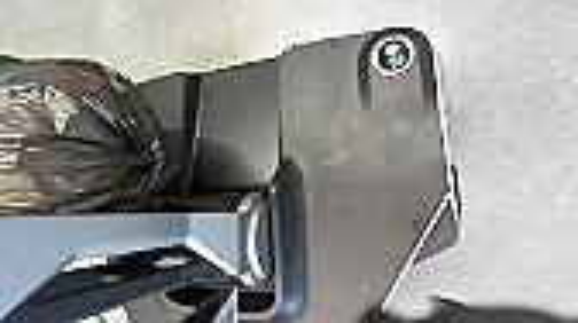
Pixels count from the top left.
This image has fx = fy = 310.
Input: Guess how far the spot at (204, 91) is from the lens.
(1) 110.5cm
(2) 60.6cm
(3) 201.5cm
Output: (2)
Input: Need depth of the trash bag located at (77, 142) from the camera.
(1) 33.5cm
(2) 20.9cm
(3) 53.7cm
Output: (1)
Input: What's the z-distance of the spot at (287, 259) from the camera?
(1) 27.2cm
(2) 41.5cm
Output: (2)
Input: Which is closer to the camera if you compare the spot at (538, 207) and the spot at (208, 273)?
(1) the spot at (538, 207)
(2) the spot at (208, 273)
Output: (2)
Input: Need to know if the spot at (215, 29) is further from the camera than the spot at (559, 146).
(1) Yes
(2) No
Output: (1)
